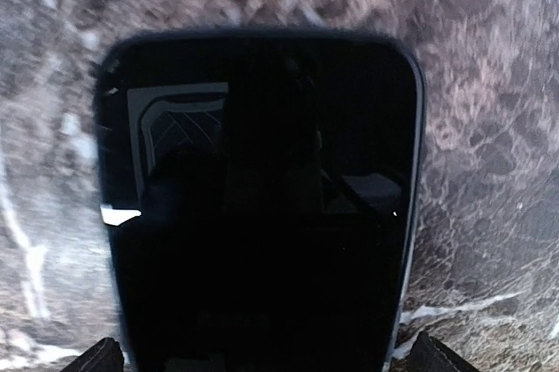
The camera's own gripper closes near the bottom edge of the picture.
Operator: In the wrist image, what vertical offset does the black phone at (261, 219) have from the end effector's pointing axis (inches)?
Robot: 1.7 in up.
